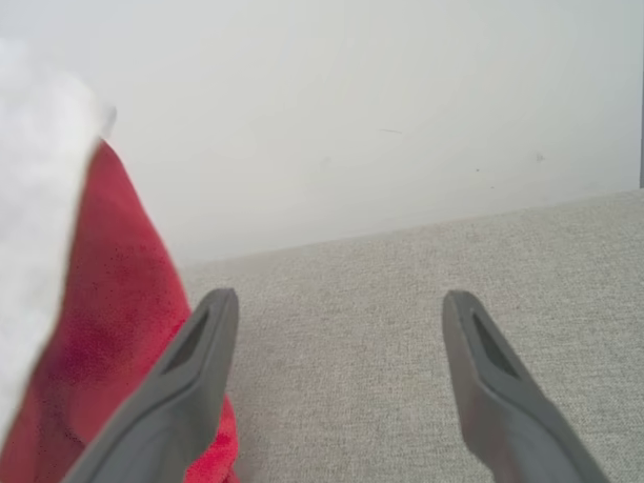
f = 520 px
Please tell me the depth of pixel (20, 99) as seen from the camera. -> 15.3 cm.
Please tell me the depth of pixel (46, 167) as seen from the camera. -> 15.1 cm.
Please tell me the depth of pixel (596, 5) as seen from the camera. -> 47.7 cm.
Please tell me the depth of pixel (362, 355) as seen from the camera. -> 27.7 cm.
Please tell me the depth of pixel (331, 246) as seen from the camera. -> 41.1 cm.
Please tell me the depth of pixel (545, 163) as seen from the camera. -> 55.7 cm.
